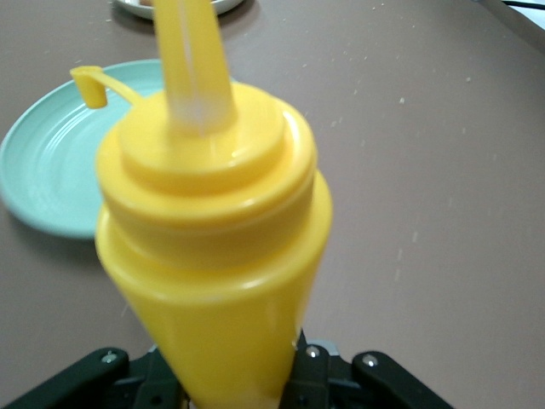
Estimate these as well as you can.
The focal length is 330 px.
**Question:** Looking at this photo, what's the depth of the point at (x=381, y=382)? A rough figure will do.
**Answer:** ~4 in

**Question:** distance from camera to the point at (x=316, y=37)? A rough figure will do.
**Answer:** ~15 in

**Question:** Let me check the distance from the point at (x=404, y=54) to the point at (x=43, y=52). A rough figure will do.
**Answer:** ~16 in

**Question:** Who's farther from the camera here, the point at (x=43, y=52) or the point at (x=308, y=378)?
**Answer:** the point at (x=43, y=52)

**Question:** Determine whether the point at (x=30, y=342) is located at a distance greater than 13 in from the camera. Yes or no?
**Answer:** no

